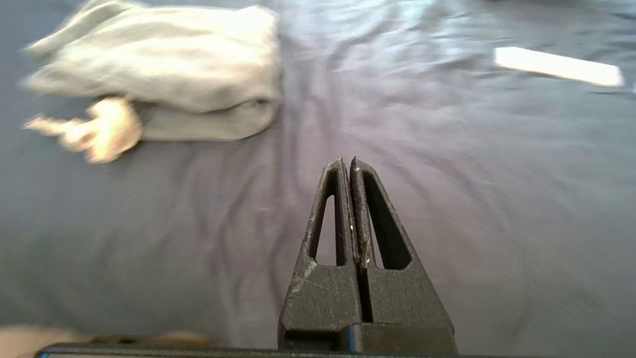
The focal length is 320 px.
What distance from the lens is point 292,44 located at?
1.677 feet

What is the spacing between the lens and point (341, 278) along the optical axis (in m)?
0.083

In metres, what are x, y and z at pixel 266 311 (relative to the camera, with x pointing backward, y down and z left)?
(-0.316, 0.131, 0.052)

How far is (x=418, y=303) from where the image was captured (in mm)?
77

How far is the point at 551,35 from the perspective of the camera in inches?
21.57

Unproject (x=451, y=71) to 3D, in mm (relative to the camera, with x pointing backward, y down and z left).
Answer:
(-469, -159, -195)

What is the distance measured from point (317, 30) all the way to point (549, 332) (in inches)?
20.56

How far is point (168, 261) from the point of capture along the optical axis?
1.065 feet

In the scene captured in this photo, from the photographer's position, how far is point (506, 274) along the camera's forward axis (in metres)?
0.320

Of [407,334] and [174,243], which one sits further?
[174,243]

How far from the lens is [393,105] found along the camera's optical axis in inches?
16.41

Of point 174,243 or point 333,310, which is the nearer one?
point 333,310

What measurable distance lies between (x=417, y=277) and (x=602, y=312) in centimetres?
34.8

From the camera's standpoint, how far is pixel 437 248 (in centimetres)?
33.0

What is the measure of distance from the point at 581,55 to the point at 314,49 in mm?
431

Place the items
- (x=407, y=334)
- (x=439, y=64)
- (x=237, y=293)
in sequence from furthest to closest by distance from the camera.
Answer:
1. (x=439, y=64)
2. (x=237, y=293)
3. (x=407, y=334)

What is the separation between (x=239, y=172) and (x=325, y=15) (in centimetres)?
38.4

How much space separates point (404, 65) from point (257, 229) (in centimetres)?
32.8

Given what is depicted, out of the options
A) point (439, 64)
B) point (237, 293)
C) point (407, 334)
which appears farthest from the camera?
point (439, 64)

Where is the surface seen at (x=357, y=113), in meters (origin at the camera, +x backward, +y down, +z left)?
(-0.403, -0.083, -0.049)

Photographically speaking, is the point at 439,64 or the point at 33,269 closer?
the point at 33,269

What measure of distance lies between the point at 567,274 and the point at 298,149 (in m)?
0.312

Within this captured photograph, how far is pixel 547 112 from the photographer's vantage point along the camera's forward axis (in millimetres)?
417
